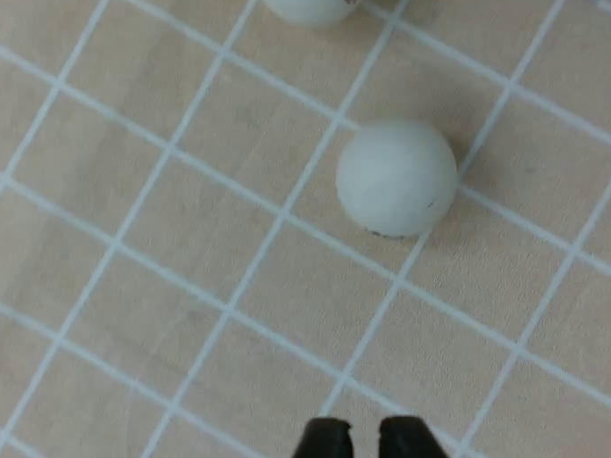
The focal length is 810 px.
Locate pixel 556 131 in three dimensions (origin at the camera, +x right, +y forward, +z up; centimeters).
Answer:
(8.8, 28.4, 3.4)

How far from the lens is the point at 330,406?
0.933 ft

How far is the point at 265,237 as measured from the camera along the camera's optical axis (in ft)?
0.96

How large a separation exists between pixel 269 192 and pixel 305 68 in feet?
0.15

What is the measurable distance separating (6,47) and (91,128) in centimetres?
4.4

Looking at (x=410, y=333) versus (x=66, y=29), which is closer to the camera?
(x=410, y=333)

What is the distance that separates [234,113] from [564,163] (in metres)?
0.12

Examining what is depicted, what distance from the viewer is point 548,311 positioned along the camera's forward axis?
11.00 inches

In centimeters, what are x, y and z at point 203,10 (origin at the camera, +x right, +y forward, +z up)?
(-3.7, 30.0, 7.9)

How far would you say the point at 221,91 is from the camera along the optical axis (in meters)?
0.30

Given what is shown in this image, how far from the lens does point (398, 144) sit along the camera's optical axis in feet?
0.83

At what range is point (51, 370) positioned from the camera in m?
0.29

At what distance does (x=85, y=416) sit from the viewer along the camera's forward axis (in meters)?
0.29

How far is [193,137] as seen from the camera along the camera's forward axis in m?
0.30

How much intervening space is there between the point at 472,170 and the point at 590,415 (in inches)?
3.74

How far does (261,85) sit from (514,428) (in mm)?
152

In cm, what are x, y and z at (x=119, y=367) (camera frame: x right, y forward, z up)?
(-6.7, 29.3, -5.0)

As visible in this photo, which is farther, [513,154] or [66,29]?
[66,29]

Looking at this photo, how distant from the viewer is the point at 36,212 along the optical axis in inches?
11.84

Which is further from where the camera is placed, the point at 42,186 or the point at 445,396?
the point at 42,186

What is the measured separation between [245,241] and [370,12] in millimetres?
93
